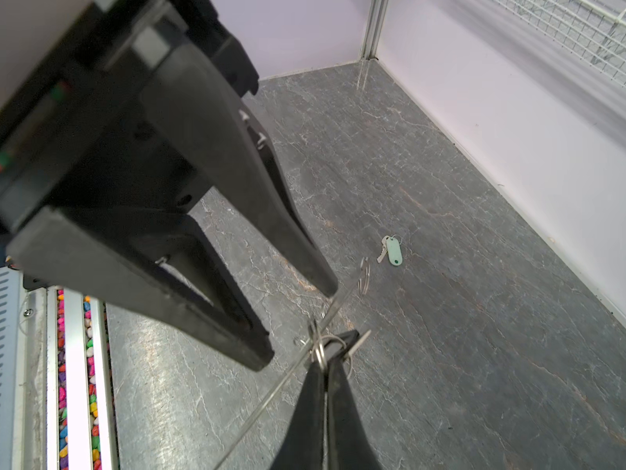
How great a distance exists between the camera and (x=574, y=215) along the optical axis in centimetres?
44.6

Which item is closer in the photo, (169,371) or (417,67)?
(169,371)

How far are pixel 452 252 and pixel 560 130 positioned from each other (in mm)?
266

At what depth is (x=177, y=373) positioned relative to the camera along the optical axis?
0.340m

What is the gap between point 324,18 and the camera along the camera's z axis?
2.153 feet

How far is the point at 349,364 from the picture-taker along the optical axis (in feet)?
1.158

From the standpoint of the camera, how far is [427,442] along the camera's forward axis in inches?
12.72

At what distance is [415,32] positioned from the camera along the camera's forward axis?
0.618 meters

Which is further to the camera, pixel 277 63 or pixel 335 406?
pixel 277 63

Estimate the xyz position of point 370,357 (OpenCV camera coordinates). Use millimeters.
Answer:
(80, 156, 364)

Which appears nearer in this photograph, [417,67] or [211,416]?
[211,416]

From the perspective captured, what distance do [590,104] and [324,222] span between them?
1.480ft

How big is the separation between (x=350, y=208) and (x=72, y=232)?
1.430ft

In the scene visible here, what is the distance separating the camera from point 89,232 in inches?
2.76

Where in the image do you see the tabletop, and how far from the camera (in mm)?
(471, 326), 394 mm

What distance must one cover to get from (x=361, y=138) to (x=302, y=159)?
0.147 m

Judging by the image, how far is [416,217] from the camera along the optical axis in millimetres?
482

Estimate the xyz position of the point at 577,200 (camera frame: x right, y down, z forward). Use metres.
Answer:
(0.457, -0.055, 0.437)
